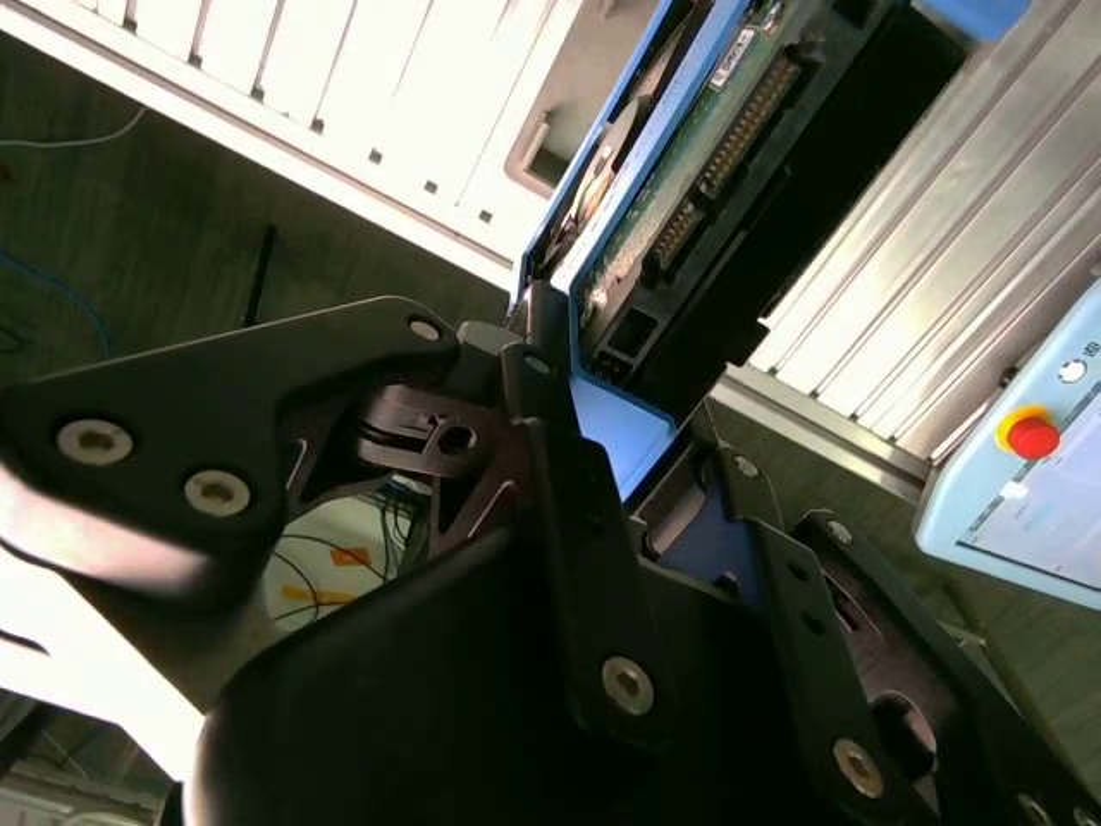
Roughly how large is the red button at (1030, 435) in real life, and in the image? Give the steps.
Physical span ≈ 3.1 cm
Opposite edges: (1017, 422), (1050, 455)
Apparent span = √((1050 - 1017)² + (455 - 422)²) = 47 px
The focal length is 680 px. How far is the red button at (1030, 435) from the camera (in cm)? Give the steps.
Distance from the camera = focal length · physical span / apparent span = 680 · 3.1 / 47 = 44.9 cm
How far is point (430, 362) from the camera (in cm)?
10.6
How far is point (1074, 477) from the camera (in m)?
0.503
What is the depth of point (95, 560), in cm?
6.3
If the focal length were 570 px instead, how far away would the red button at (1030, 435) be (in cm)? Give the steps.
Distance from the camera = focal length · physical span / apparent span = 570 · 3.1 / 47 = 37.6 cm
